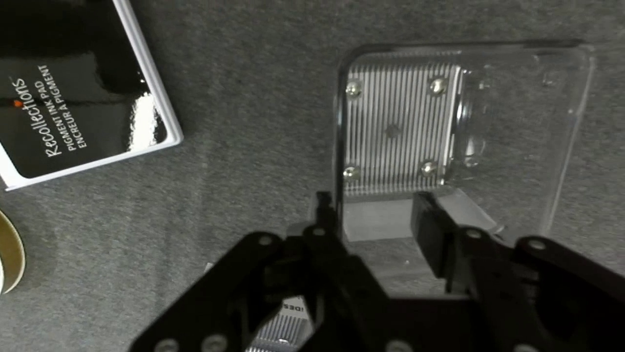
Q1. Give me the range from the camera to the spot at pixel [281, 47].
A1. 20.6 cm

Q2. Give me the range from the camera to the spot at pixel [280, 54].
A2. 20.7 cm

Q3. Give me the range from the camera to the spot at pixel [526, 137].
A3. 22.3 cm

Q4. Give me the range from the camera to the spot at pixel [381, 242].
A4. 25.1 cm

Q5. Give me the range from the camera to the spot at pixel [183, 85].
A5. 21.4 cm

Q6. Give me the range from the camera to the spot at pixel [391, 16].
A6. 19.9 cm

